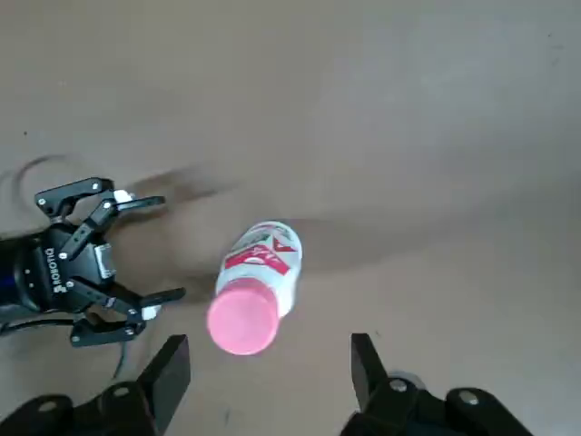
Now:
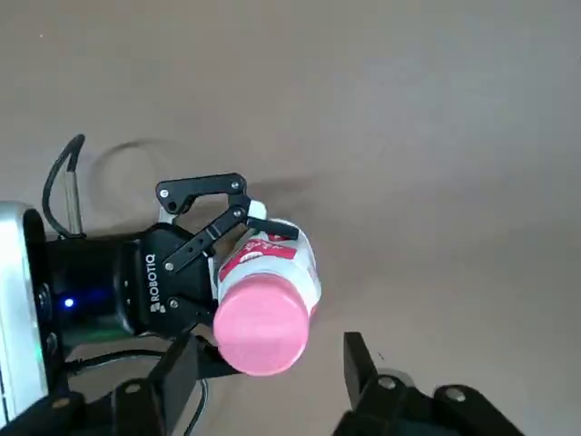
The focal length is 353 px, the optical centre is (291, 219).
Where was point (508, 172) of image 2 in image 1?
[480, 154]
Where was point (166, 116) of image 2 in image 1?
[166, 135]
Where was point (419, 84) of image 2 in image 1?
[390, 81]
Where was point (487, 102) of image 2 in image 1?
[456, 91]
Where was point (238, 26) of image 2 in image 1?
[220, 48]
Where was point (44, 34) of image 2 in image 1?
[57, 75]
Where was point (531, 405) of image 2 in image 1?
[515, 364]
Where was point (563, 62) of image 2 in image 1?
[526, 45]
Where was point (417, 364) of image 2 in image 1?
[407, 334]
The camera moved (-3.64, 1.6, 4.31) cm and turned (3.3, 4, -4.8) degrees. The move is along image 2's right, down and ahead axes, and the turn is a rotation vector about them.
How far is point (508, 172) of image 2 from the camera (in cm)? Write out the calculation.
In image 1: (480, 154)
Lens distortion: small
Without the rotation = (480, 154) rotated by (-3.3, -4, 4.8) degrees = (452, 191)
Shift in x = 452 − 508 = -56 px
Pixels from centre = 452 − 291 = 161 px
Depth = (focal length × move right − pixels from centre × move ahead) ÷ shift = (353 × (-3.64) − 161 × 4.31) ÷ (-56) = (-1284.92 − 693.91) ÷ (-56) = -1978.83 ÷ (-56) = 35.3 cm
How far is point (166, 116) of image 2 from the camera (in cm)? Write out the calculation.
In image 1: (166, 135)
Lens distortion: small
Without the rotation = (166, 135) rotated by (-3.3, -4, 4.8) degrees = (146, 143)
Shift in y = 143 − 116 = 27 px
Pixels from centre = 143 − 219 = -76 px
Depth = (focal length × move down − pixels from centre × move ahead) ÷ shift = (353 × 1.6 − (-76) × 4.31) ÷ 27 = (564.8 − (-327.56)) ÷ 27 = 892.36 ÷ 27 = 33.1 cm
